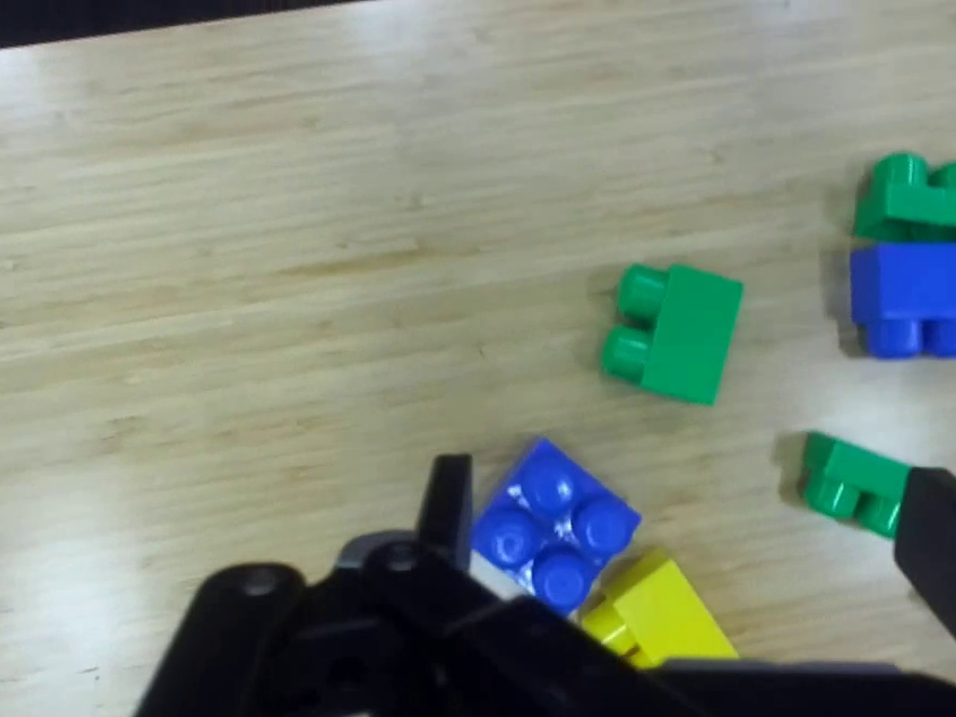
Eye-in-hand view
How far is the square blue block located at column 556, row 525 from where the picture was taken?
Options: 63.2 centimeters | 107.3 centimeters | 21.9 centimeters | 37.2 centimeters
37.2 centimeters
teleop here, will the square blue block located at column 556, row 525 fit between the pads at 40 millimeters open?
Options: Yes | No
No
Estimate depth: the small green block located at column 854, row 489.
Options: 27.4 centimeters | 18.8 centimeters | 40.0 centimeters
40.0 centimeters
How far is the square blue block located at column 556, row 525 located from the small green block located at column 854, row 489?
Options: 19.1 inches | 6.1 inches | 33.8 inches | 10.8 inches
6.1 inches
